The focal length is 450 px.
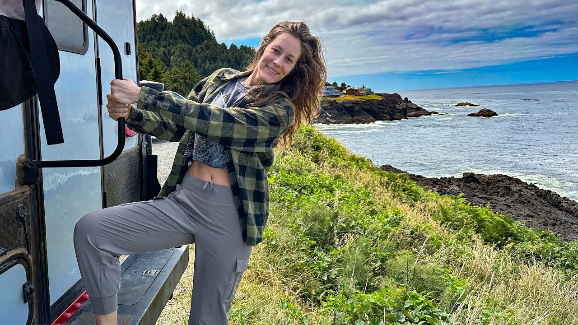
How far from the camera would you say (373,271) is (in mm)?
4633

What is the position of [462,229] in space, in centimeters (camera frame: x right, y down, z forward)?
(372, 144, 957)

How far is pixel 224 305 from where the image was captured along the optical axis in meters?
2.12

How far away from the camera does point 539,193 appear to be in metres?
17.2

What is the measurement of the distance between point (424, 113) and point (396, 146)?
135ft

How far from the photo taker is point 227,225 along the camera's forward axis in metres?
2.09

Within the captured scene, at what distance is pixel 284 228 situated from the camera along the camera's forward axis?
17.1 ft

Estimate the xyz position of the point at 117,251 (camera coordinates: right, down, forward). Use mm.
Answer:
(-723, 375, 1873)

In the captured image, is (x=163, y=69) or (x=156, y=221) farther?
(x=163, y=69)

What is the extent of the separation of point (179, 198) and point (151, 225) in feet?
0.60

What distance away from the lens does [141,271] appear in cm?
259

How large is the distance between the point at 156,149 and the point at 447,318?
8709mm

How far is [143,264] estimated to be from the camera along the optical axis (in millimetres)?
2684

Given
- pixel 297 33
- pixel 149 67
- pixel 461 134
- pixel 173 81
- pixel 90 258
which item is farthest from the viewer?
pixel 461 134

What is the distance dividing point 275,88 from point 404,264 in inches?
113

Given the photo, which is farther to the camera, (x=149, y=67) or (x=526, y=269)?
(x=149, y=67)

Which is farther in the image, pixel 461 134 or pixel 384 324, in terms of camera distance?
pixel 461 134

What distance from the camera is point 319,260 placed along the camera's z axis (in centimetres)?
466

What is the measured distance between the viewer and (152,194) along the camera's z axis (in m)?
3.21

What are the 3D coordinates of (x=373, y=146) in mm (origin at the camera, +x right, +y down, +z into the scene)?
(6139, -1162, 32281)

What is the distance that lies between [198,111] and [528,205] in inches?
642

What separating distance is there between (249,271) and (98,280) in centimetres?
259

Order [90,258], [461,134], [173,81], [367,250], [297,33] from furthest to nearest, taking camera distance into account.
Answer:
[461,134] > [173,81] > [367,250] > [297,33] > [90,258]
